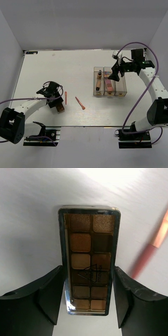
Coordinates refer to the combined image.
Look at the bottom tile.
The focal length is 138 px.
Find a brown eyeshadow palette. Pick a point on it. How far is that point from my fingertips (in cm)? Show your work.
Where the fingertips would meet: at (88, 268), depth ≈ 14.9 cm
Brown eyeshadow palette: at (88, 259), depth ≈ 13.9 cm
Ahead = object depth − fingertip depth = 13.9 − 14.9 = -1.0 cm
Right of the fingertips ≈ 0.0 cm
Down from the fingertips ≈ -1.1 cm
Total distance = √(ahead² + right² + down²) = √((-1.0)² + 0.0² + (-1.1)²) = 1.5 cm
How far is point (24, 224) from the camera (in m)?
0.126
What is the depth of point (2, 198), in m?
0.114
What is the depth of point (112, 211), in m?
0.119
